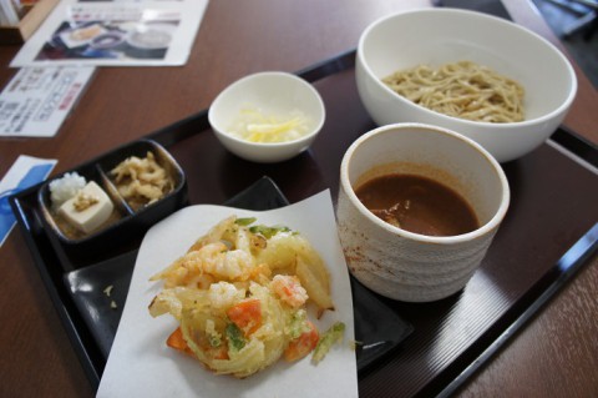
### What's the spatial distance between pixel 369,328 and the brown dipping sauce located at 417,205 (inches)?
approximately 3.5 inches

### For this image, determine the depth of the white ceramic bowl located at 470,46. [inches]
approximately 19.1 inches

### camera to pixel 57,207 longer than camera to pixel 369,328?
yes

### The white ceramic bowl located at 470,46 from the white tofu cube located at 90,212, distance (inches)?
approximately 13.5 inches

